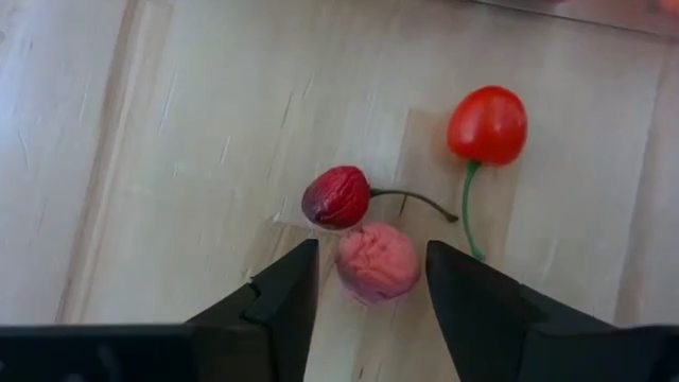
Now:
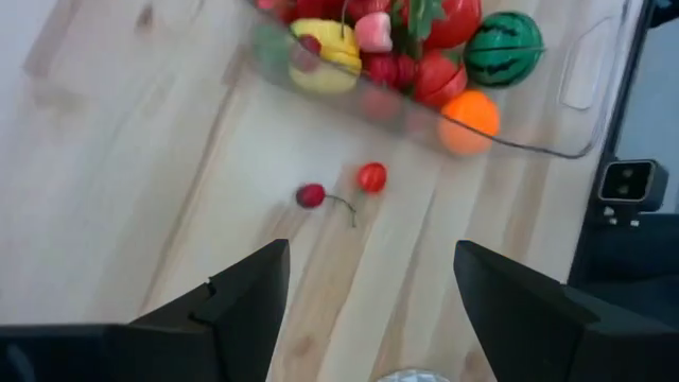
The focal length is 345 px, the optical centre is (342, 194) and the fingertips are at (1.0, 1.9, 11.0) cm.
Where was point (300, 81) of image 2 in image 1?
out of view
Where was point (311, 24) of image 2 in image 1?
out of view
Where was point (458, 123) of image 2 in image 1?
out of view
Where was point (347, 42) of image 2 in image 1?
out of view
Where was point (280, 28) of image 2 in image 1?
out of view
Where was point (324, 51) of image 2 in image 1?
out of view
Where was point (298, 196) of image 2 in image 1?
[310, 204]
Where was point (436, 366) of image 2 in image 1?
out of view
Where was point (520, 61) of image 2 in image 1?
out of view
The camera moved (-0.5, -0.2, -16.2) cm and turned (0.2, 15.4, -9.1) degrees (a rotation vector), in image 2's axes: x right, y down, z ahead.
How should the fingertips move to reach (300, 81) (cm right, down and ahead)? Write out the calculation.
In image 1: out of view, so can't triangulate
Depth: about 25.0 cm
Right of the camera = (x - centre x) * depth / focal length = (300 - 342) * 25.0 / 345 = -3.0 cm
Down from the camera = (y - centre y) * depth / focal length = (81 - 194) * 25.0 / 345 = -8.2 cm
Offset = (right, down, depth) - fingertips = (-3.0, -8.2, 25.0) - (1.0, 1.9, 11.0) = (-4.0, -10.1, 14.0) cm
Between the fingers? no
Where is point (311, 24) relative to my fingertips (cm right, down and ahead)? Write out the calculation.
In image 1: out of view, so can't triangulate
Depth: about 23.1 cm
Right of the camera = (x - centre x) * depth / focal length = (311 - 342) * 23.1 / 345 = -2.1 cm
Down from the camera = (y - centre y) * depth / focal length = (24 - 194) * 23.1 / 345 = -11.4 cm
Offset = (right, down, depth) - fingertips = (-2.1, -11.4, 23.1) - (1.0, 1.9, 11.0) = (-3.1, -13.3, 12.1) cm
Between the fingers? no
